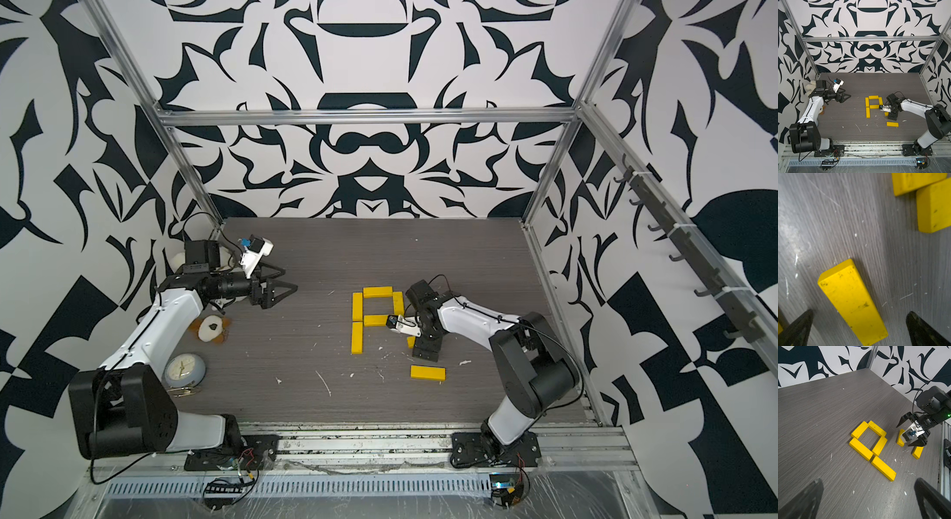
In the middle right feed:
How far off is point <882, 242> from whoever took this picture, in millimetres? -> 80 mm
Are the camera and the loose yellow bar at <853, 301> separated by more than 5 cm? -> yes
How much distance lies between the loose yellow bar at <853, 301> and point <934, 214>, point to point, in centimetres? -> 8.1 cm
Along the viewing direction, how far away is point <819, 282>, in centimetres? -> 6.7 cm
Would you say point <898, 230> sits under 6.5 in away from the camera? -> yes
